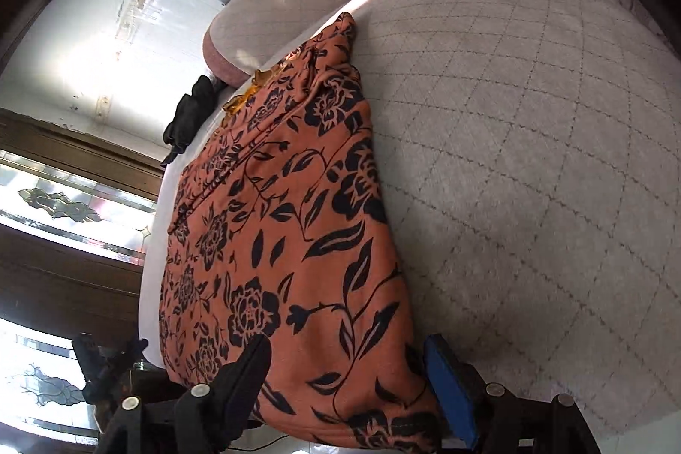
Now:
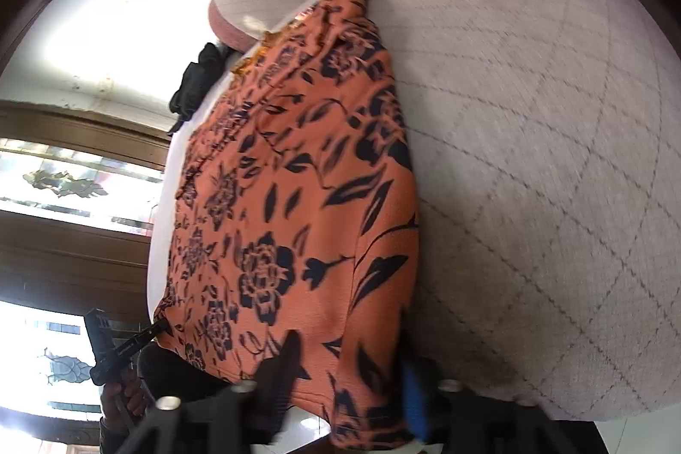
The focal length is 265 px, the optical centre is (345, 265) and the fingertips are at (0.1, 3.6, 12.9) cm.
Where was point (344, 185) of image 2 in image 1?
[323, 237]
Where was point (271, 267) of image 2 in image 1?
[258, 310]
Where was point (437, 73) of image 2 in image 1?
[411, 124]
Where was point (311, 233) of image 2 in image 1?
[294, 282]
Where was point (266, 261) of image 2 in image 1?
[254, 305]
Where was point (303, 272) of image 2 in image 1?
[287, 316]
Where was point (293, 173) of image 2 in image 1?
[278, 222]
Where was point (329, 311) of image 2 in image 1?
[311, 353]
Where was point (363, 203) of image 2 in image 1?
[341, 256]
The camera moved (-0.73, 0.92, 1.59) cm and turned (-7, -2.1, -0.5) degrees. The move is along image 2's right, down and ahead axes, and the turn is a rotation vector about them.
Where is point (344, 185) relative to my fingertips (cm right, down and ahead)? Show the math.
Same point in image 1: (323, 237)
Lens distortion: too large to triangulate
Estimated depth ≈ 15.1 cm
Right of the camera ≈ 0.0 cm
Down from the camera ≈ -4.7 cm
From the fingertips = (right, down, depth) - fingertips = (0.0, -4.7, 15.1) - (0.1, 3.6, 12.9) = (-0.1, -8.3, 2.2) cm
Between the fingers? no
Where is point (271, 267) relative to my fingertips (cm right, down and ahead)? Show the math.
Same point in image 1: (258, 310)
Lens distortion: small
Corrected for the turn = (258, 310) rotated by (7, 2.1, 0.5) degrees = (269, 276)
Parallax in y = 276 - 267 = 9 px, too small to triangulate
Estimated depth ≈ 19.1 cm
Right of the camera = (x - centre x) × depth / focal length = (271 - 345) × 19.1 / 265 = -5.3 cm
Down from the camera = (y - centre y) × depth / focal length = (267 - 265) × 19.1 / 265 = 0.1 cm
From the fingertips = (right, down, depth) - fingertips = (-5.3, 0.1, 19.1) - (0.1, 3.6, 12.9) = (-5.4, -3.5, 6.2) cm
Between the fingers? no
